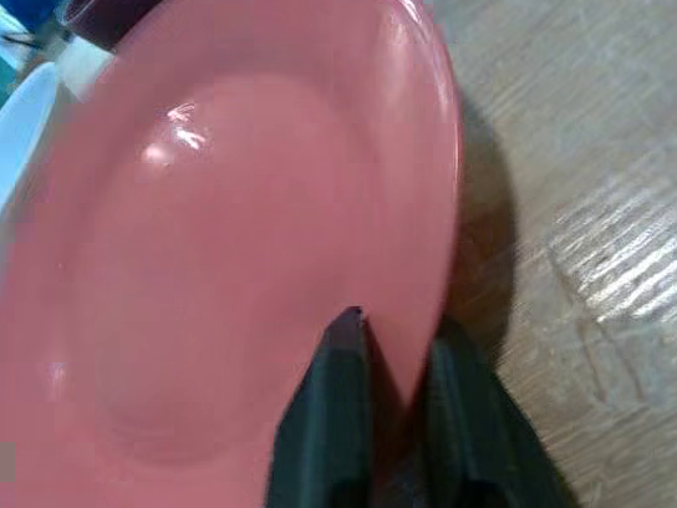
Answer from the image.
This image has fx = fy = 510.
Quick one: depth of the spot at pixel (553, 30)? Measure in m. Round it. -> ~0.12 m
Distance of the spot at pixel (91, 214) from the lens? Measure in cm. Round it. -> ~19 cm
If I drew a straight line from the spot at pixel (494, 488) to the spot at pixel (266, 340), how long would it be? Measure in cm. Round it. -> ~7 cm
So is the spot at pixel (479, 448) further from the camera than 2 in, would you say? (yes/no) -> Yes
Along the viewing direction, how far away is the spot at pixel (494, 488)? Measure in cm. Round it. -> ~6 cm
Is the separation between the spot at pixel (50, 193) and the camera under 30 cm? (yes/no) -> Yes
